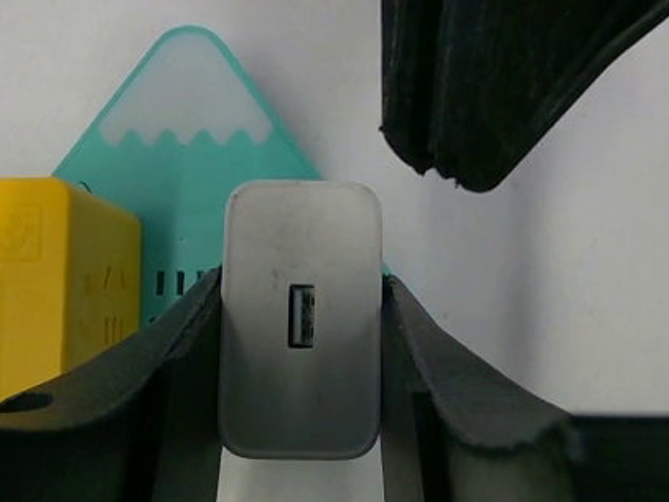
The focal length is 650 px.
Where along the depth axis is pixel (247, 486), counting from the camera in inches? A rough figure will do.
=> 9 in.
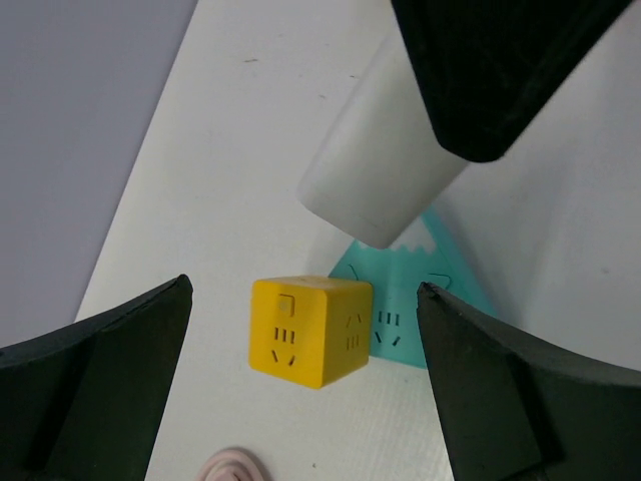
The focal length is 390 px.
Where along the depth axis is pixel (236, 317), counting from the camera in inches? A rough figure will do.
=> 15 in.
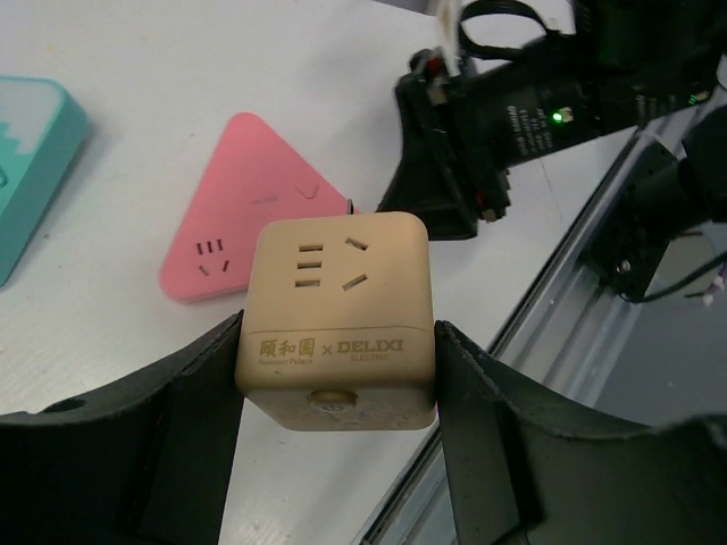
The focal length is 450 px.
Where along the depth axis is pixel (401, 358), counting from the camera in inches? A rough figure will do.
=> 5 in.
